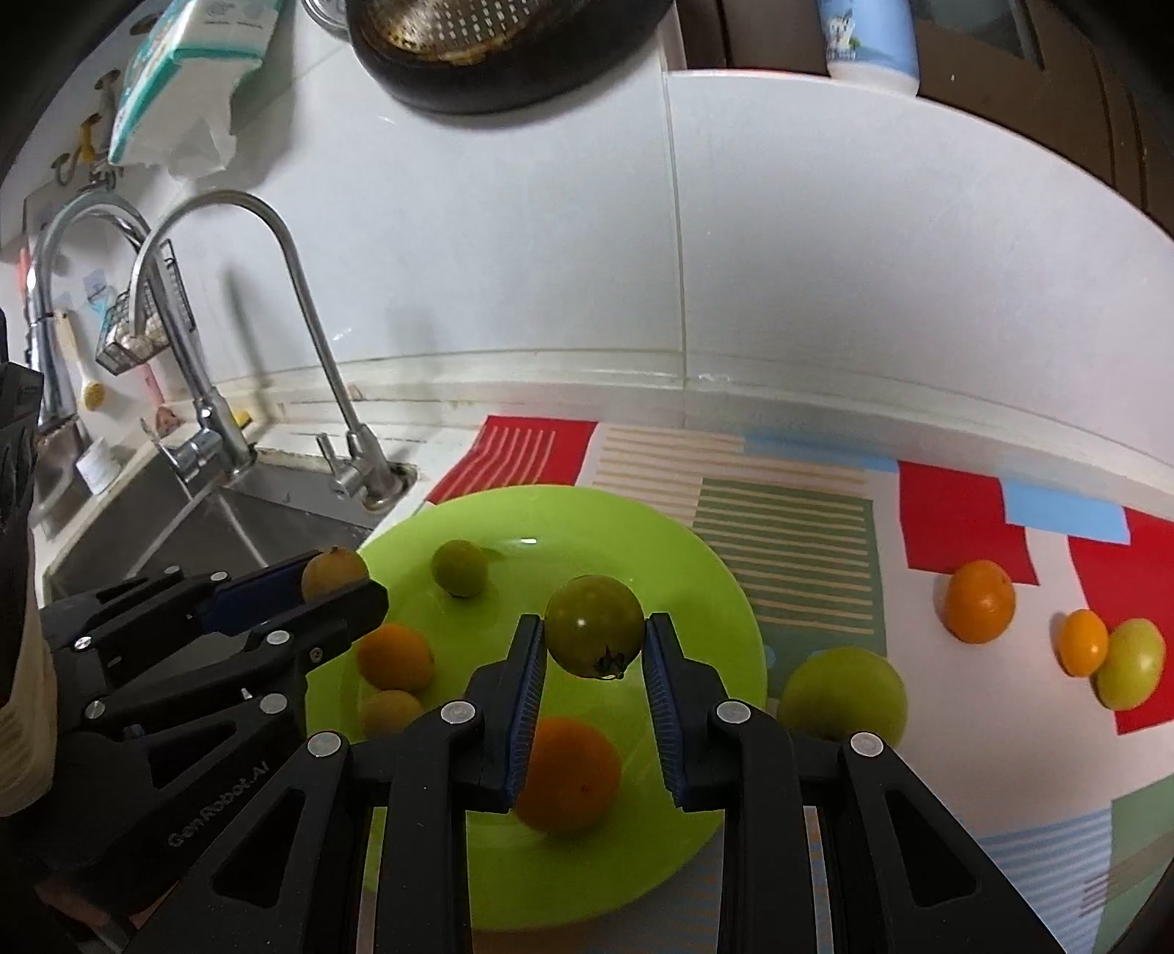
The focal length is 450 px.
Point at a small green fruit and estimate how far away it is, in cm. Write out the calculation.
Position in the image: (459, 567)
Edge pixels: (459, 539), (459, 598)
Span in pixels = 598 - 539 = 59 px
Physical span ≈ 2.9 cm
Depth = focal length × physical span / span in pixels = 450 × 2.9 / 59 = 22.1 cm
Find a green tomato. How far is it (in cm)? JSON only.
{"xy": [595, 633], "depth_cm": 10.7}
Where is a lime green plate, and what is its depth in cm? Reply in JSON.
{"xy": [683, 566], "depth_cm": 20.3}
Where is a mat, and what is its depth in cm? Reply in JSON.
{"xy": [793, 507], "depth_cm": 24.2}
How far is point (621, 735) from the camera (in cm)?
15.7
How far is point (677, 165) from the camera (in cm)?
20.0
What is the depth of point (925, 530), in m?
0.213
